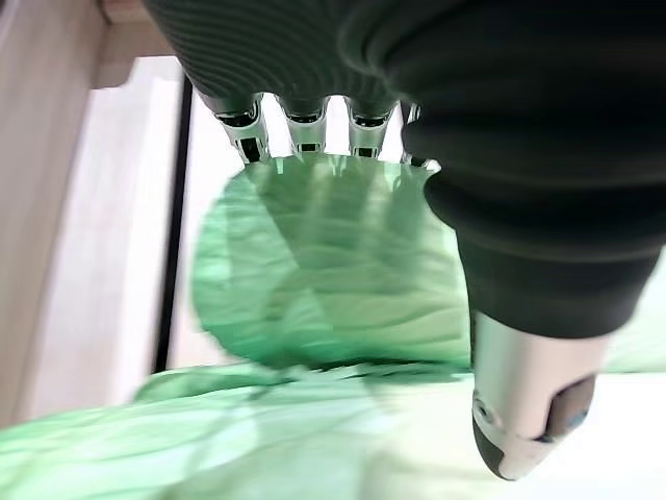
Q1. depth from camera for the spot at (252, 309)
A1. From the viewpoint of this photo, the spot at (252, 309) is 121 millimetres away.

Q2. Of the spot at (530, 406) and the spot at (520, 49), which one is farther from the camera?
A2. Of the two, the spot at (520, 49) and the spot at (530, 406), the farther is the spot at (530, 406).

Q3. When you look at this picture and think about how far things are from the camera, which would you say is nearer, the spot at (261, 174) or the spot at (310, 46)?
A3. Looking at the spot at (261, 174) and the spot at (310, 46), the camera sits closer to the spot at (310, 46).

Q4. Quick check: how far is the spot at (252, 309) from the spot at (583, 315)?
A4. In the real scene, the spot at (252, 309) and the spot at (583, 315) are separated by 98 millimetres, point to point.

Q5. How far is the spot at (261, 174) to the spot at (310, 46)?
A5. The segment joining the spot at (261, 174) and the spot at (310, 46) has a length of 68 millimetres.

